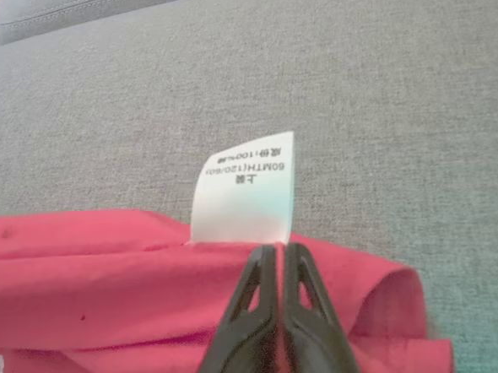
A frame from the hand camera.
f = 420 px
open gripper how much for the care label located at [242, 204]? Report lengths in cm. Answer: 2.6
Checking: how far is the garment located at [40, 327] from the care label located at [242, 204]? Report lengths in cm. Answer: 7.5
camera to the garment distance pls
Report lengths in cm. Answer: 12.6
